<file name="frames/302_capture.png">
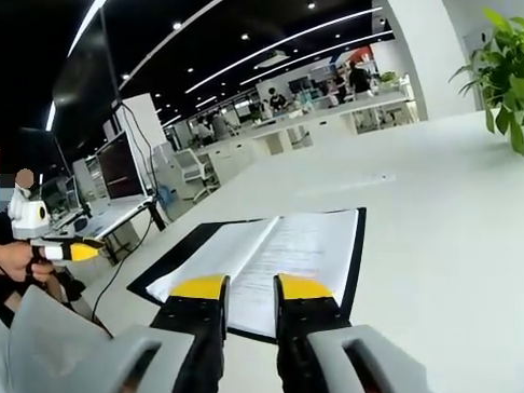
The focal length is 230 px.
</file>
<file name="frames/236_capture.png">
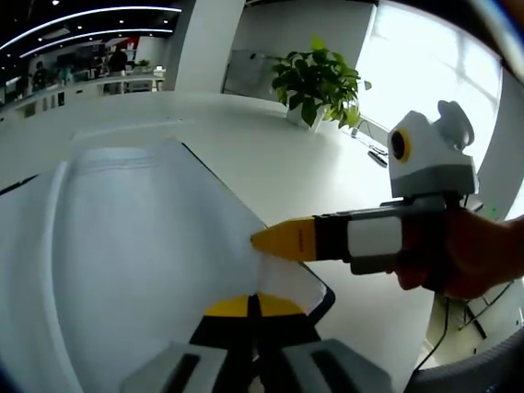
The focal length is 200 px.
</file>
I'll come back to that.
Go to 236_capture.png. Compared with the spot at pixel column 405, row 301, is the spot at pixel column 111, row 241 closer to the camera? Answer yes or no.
yes

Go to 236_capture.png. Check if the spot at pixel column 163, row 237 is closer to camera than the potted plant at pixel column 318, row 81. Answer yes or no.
yes

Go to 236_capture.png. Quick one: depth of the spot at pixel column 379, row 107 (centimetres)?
174.6 centimetres

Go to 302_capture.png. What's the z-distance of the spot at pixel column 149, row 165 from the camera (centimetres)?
417.4 centimetres

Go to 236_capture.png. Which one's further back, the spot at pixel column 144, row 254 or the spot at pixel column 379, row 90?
the spot at pixel column 379, row 90

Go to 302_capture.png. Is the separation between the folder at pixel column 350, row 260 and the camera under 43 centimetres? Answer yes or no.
yes

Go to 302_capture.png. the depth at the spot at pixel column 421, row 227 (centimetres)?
31.7 centimetres

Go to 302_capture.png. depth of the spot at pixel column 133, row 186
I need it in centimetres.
69.6 centimetres

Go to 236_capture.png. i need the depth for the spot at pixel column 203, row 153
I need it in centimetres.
29.0 centimetres

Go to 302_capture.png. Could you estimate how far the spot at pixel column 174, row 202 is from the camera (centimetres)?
398.5 centimetres

